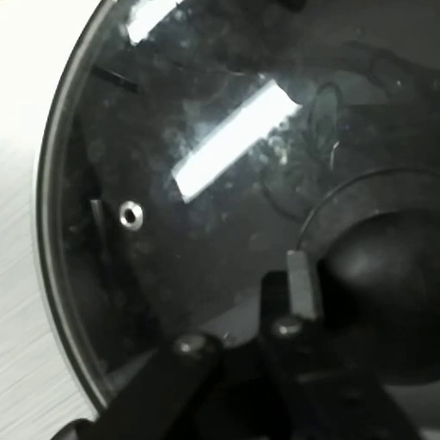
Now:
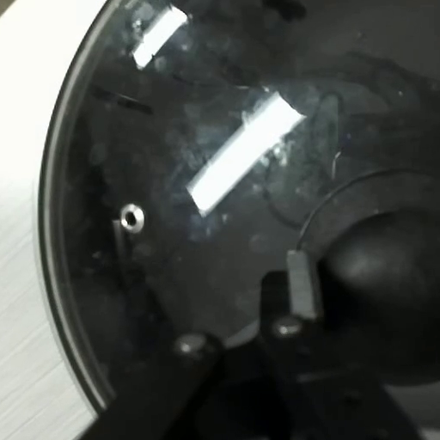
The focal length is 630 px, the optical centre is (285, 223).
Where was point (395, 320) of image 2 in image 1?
moved
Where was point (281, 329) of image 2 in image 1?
on the gripper
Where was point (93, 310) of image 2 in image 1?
[75, 294]
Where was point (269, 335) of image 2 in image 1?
on the gripper
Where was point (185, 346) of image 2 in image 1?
on the gripper
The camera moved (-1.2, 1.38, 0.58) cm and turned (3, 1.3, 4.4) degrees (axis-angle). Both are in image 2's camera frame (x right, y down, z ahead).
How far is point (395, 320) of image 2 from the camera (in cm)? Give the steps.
Match in image 1: it moved, so can't triangulate
Estimated depth ~ 15.6 cm
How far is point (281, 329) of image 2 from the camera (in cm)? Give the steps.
Match in image 1: it moves with the camera, so can't triangulate
Estimated depth ~ 12.6 cm
